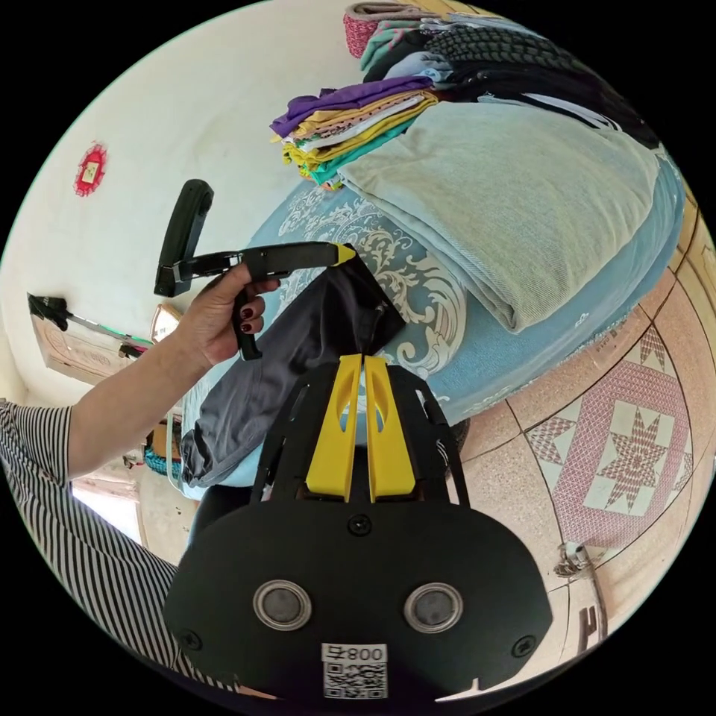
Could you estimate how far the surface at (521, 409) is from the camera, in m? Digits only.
0.574
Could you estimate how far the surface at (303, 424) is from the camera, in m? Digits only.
0.078
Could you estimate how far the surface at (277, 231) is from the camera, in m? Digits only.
0.594
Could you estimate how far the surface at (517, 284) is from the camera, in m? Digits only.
0.119
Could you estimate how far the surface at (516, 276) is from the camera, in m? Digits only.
0.119
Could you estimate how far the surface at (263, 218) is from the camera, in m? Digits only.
0.767
